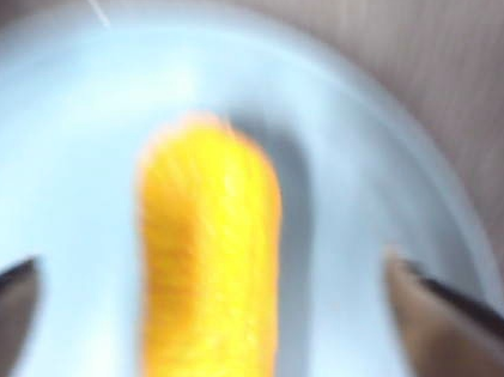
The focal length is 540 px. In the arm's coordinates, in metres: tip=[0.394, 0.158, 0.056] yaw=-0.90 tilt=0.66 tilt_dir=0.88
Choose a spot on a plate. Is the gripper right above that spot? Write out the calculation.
Plate: pixel (5, 164)
Going straight down, the gripper lands at: (218, 271)
Error right in the image ≈ -0.077 m
Error up in the image ≈ 0.038 m
Image right, in the arm's axes = (cos(yaw), sin(yaw)) = (cos(-0.90), sin(-0.90)) = (0.622, -0.783)
Image up, in the arm's axes = (-sin(yaw), cos(yaw)) = (0.783, 0.622)
Move = error right × image right + error up × image up = -0.077 × (0.622, -0.783) + 0.038 × (0.783, 0.622) = (-0.018, 0.084) m
Goal = tip + move = (0.394, 0.158) + (-0.018, 0.084) = (0.376, 0.242) m
Distance to move = √((-0.018)² + 0.084²) = 0.086 m
Lined up (within 0.02 m)? 0.086 ≥ 0.02, so no
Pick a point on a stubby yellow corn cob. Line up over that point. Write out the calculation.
Stubby yellow corn cob: pixel (210, 192)
Going straight down, the gripper lands at: (218, 271)
Error right in the image ≈ -0.002 m
Error up in the image ≈ 0.020 m
Image right, in the arm's axes = (cos(yaw), sin(yaw)) = (cos(-0.90), sin(-0.90)) = (0.622, -0.783)
Image up, in the arm's axes = (-sin(yaw), cos(yaw)) = (0.783, 0.622)
Move = error right × image right + error up × image up = -0.002 × (0.622, -0.783) + 0.020 × (0.783, 0.622) = (0.014, 0.014) m
Goal = tip + move = (0.394, 0.158) + (0.014, 0.014) = (0.408, 0.172) m
Distance to move = √(0.014² + 0.014²) = 0.01980 m
Lined up before moving (within 0.02 m)? 0.01980 < 0.02, so yes
